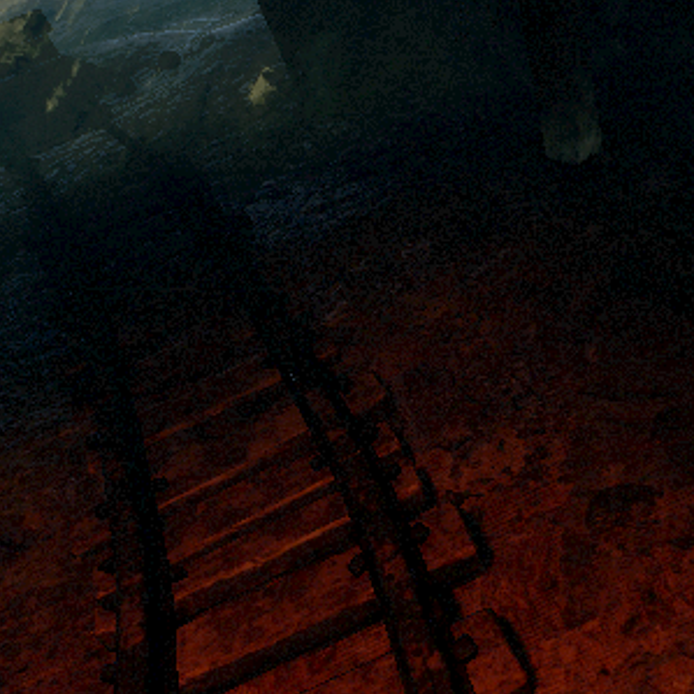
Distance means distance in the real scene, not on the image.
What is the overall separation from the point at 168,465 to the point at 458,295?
1.32 metres

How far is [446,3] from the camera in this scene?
16.4ft

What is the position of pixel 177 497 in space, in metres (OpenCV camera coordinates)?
(-0.55, 0.53, 2.66)

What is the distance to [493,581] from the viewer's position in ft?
6.84

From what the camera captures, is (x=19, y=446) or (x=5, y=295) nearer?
(x=19, y=446)

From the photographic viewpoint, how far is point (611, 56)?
14.9 ft

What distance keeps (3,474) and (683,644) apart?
256cm

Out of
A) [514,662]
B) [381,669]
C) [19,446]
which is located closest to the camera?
[514,662]

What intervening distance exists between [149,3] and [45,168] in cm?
692

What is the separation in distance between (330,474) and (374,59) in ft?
12.6

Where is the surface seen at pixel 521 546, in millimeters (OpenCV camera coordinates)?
(530, 604, 2124)

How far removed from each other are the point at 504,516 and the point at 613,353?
83cm

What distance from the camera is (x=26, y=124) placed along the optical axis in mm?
8023

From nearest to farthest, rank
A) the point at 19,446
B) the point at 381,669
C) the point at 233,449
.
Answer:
1. the point at 381,669
2. the point at 233,449
3. the point at 19,446

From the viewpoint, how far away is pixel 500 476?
2392 mm

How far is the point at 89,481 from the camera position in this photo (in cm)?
295

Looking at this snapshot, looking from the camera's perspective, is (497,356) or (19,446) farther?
(19,446)

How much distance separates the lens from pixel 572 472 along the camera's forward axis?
7.55 feet

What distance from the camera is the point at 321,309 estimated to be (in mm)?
3352

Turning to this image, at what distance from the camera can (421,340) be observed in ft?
9.86

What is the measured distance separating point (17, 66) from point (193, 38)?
6.71ft

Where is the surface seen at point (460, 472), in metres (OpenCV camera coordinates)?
(0.40, 0.43, 2.46)

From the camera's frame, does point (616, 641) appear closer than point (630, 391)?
Yes
